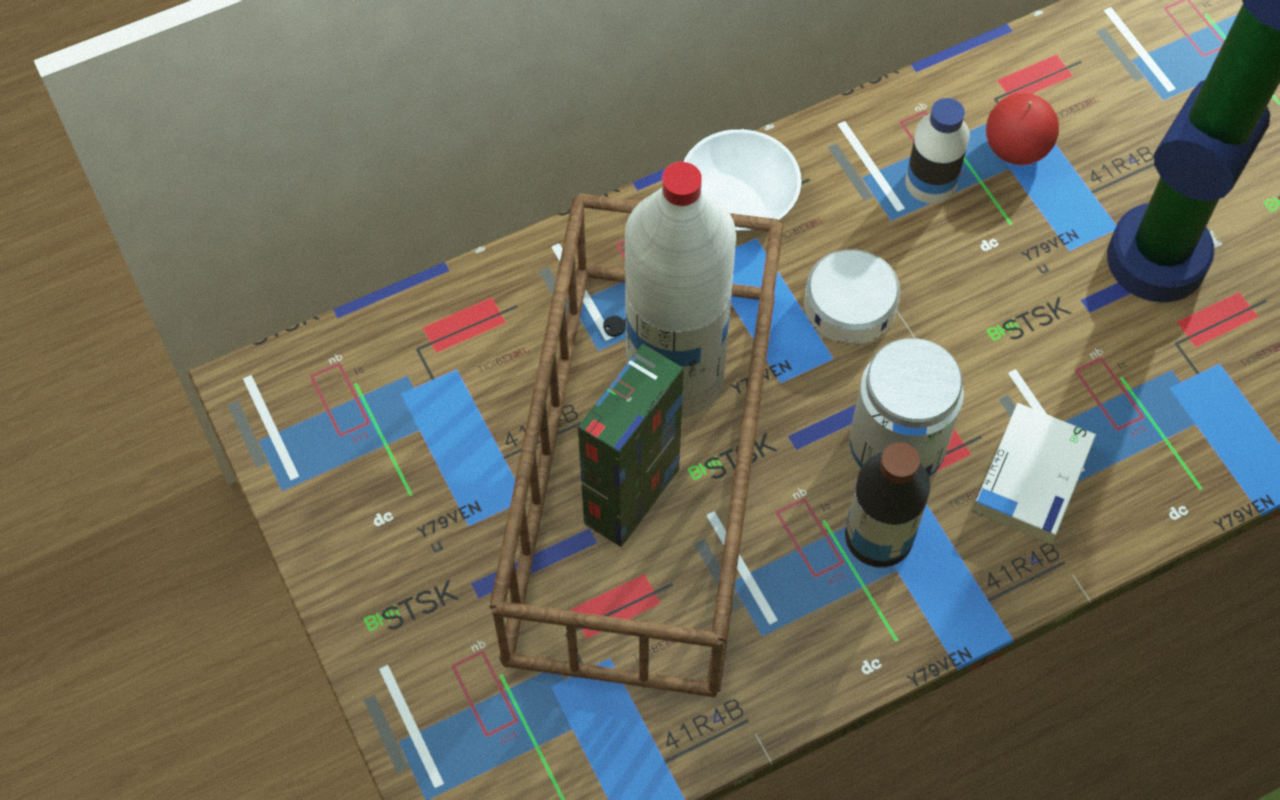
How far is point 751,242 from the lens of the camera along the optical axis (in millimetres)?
1754

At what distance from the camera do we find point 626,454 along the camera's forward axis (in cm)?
146.6

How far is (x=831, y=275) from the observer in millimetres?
1696

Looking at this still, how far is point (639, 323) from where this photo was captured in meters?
1.546

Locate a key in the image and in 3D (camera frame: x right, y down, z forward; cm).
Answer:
(614, 326), at (-2.3, -6.7, 170.7)

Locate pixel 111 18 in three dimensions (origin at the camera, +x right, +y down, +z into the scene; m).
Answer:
(-0.773, -0.558, 2.744)

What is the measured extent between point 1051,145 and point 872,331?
0.860 feet

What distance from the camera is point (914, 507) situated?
1507 mm

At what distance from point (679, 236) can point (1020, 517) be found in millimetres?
403

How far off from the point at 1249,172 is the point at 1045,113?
214mm

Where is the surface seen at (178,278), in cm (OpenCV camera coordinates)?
(-48.8, -12.8, 198.3)

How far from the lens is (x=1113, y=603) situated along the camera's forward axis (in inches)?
91.24

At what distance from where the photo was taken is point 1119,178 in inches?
70.36

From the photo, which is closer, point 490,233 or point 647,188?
point 647,188

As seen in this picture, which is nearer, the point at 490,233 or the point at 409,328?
the point at 409,328

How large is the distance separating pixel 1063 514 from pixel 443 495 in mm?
533

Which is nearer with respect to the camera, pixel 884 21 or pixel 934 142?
pixel 934 142

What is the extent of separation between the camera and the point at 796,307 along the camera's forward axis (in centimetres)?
172.1
